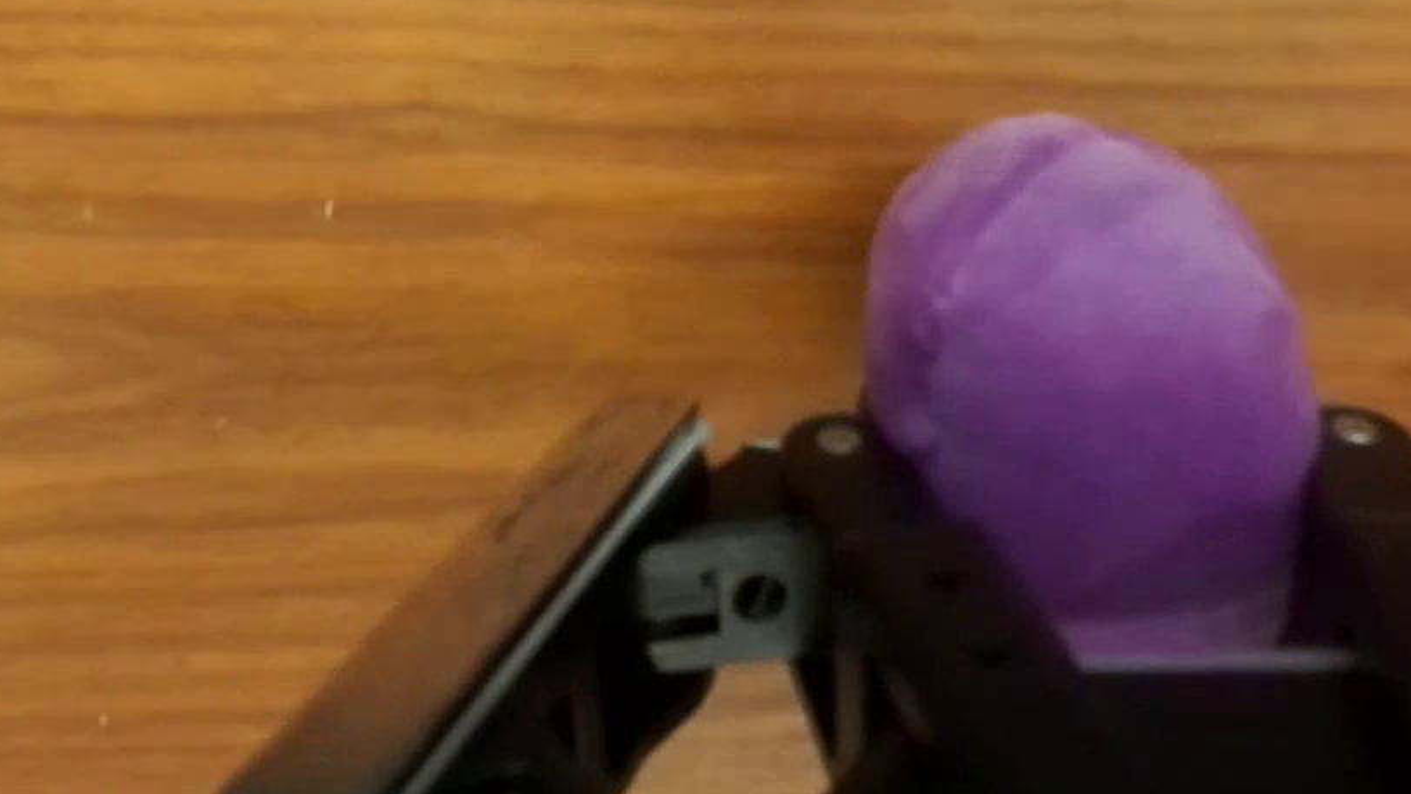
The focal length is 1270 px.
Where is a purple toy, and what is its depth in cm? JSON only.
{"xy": [1090, 395], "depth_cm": 12.1}
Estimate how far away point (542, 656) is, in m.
0.096
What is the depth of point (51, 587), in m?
0.187
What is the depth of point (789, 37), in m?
0.174
